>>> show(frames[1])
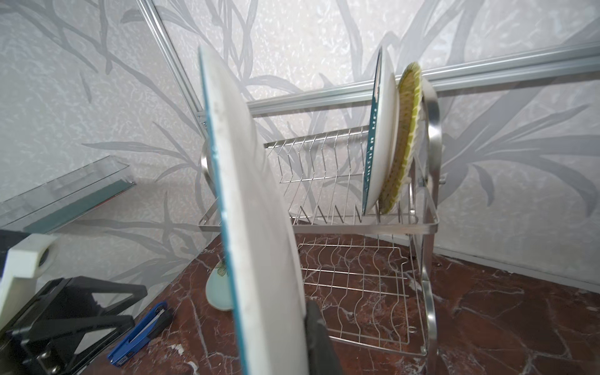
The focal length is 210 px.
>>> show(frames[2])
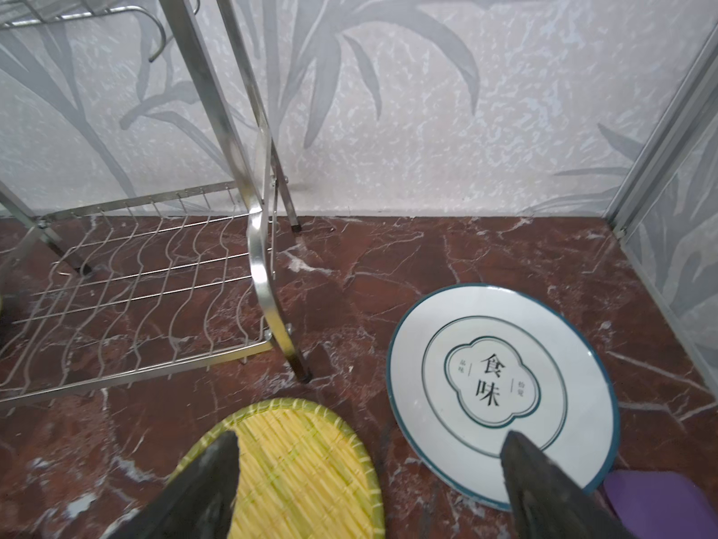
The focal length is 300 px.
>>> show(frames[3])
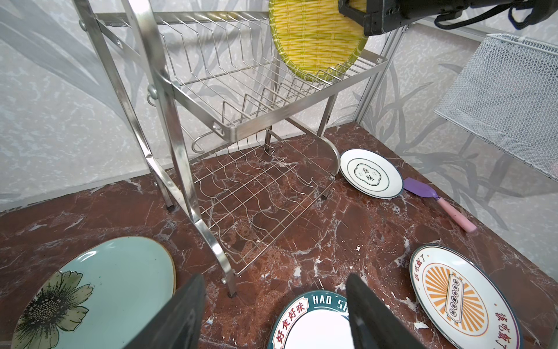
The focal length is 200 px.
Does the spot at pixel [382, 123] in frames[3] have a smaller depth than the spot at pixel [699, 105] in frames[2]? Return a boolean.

false

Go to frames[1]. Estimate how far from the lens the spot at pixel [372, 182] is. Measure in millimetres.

216

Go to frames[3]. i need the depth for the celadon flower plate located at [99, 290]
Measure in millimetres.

323

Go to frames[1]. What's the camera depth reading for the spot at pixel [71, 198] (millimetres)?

543

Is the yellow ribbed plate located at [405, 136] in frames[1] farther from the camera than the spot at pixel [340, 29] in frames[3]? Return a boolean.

false

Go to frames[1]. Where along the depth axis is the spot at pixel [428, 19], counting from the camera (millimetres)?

338

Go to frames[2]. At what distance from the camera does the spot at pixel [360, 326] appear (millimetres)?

354

